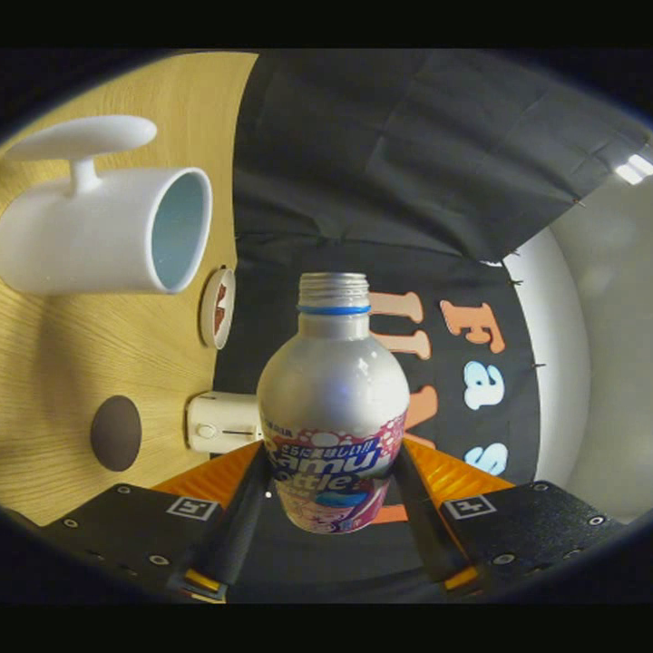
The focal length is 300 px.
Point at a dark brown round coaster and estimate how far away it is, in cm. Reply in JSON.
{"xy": [117, 429], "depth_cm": 21.1}
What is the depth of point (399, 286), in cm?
86.3
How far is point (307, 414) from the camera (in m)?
0.099
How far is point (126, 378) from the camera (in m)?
0.234
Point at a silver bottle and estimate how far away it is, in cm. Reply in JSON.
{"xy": [335, 386], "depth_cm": 9.9}
